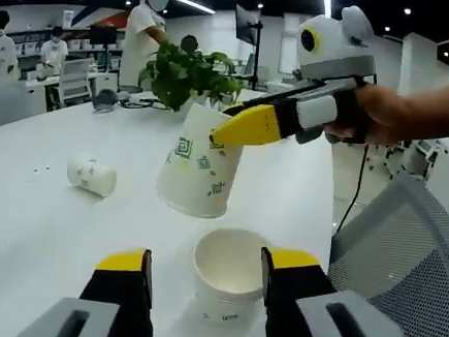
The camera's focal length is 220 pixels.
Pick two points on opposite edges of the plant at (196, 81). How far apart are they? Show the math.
Actual span: about 38.5 cm
Endpoints: (142, 70), (240, 90)
Span in the image = sqrt((240 - 142)^2 + (90 - 70)^2) = 100 px
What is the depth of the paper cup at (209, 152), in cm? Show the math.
Actual span: about 8.8 cm
Endpoints: (183, 212), (226, 115)
Span in the image = sqrt((226 - 183)^2 + (212 - 115)^2) = 106 px
Depth = focal length * actual span / span in the image = 220 * 8.8 / 106 = 18.3 cm
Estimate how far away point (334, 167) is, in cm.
242.6
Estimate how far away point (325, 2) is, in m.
3.20
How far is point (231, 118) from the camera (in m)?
0.16
